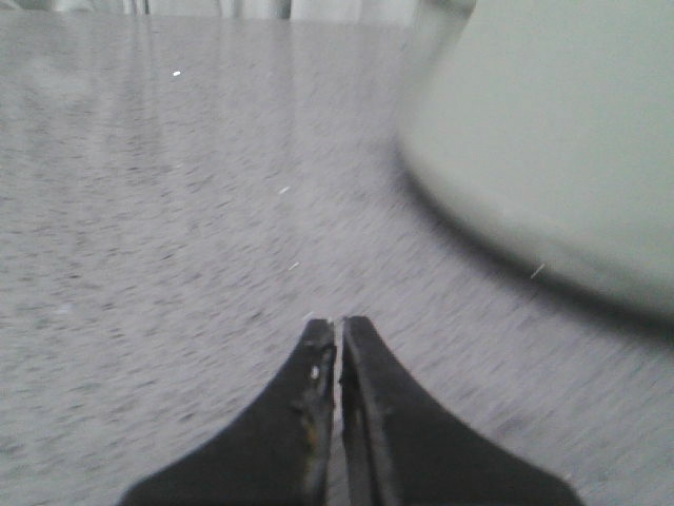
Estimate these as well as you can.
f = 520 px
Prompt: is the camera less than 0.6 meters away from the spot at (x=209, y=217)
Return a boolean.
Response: True

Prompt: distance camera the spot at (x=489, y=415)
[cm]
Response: The spot at (x=489, y=415) lies at roughly 16.8 centimeters from the camera.

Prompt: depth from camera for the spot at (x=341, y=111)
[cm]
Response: The distance from the camera to the spot at (x=341, y=111) is 38.1 centimeters.

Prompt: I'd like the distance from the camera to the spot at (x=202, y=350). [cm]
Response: Looking through the camera, the spot at (x=202, y=350) is about 18.0 centimeters away.

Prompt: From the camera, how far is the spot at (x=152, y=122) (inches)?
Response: The spot at (x=152, y=122) sits 13.2 inches from the camera.

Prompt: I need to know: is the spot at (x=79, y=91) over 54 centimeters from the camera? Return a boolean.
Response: False

